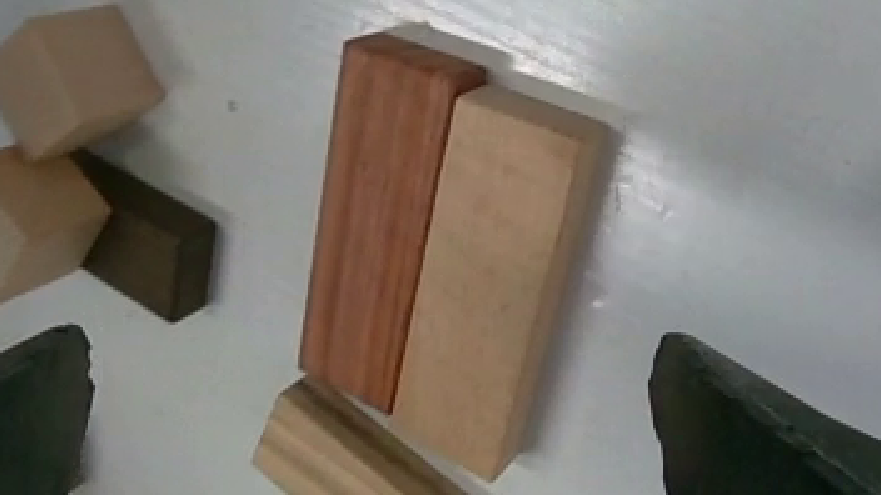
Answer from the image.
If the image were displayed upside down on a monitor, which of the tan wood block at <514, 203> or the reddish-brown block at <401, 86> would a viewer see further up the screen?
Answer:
the tan wood block
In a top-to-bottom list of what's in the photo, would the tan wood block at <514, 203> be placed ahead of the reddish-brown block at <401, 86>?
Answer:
no
